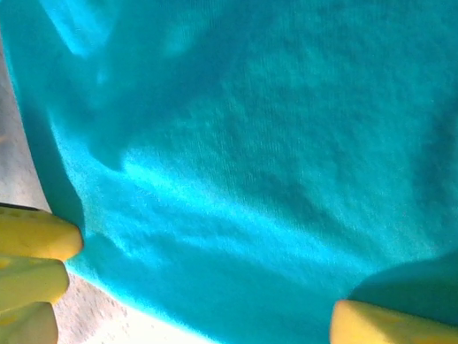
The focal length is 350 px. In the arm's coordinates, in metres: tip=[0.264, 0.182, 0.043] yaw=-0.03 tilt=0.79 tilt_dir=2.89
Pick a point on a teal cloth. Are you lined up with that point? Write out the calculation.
Teal cloth: at (250, 141)
Where the gripper would land if lowered vertically: (253, 279)
Gap right in the image: about 0.002 m
Gap up in the image: about 0.045 m
Image right, in the arm's axes = (cos(yaw), sin(yaw)) = (cos(-0.03), sin(-0.03)) = (1.000, -0.030)
Image up, in the arm's axes = (-sin(yaw), cos(yaw)) = (0.030, 1.000)
Move = gap right * image right + gap up * image up = 0.002 * (1.000, -0.030) + 0.045 * (0.030, 1.000) = (0.003, 0.045) m
Goal = tip + move = (0.264, 0.182) + (0.003, 0.045) = (0.267, 0.227) m
Distance to move = sqrt(0.003^2 + 0.045^2) = 0.045 m
Lined up (within 0.02 m)? 0.045 >= 0.02, so no
